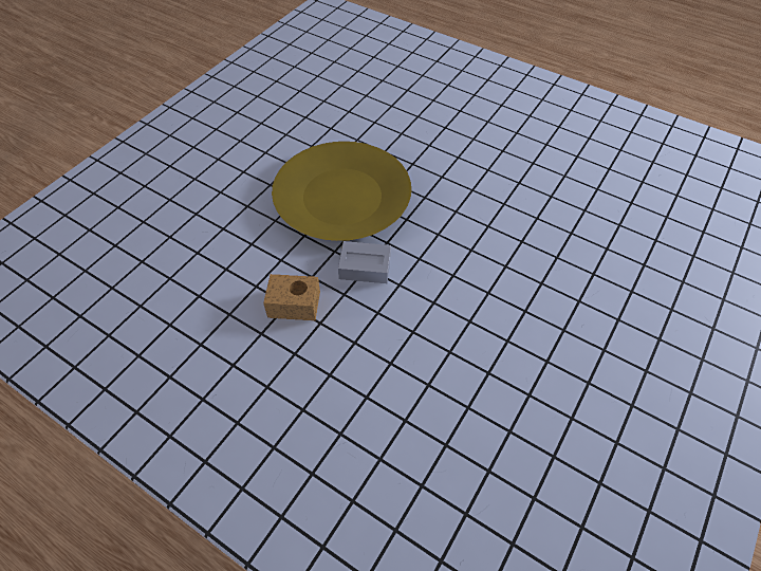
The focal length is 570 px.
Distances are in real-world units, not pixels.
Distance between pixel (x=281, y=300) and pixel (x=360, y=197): 22 centimetres
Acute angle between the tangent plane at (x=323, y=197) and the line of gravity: 90°
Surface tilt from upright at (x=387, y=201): 68°
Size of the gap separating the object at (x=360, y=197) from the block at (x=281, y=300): 7 centimetres
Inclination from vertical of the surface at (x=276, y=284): 90°
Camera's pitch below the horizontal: 54°
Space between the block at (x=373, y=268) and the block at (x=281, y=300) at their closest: 3 centimetres
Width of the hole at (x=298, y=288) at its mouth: 2 centimetres
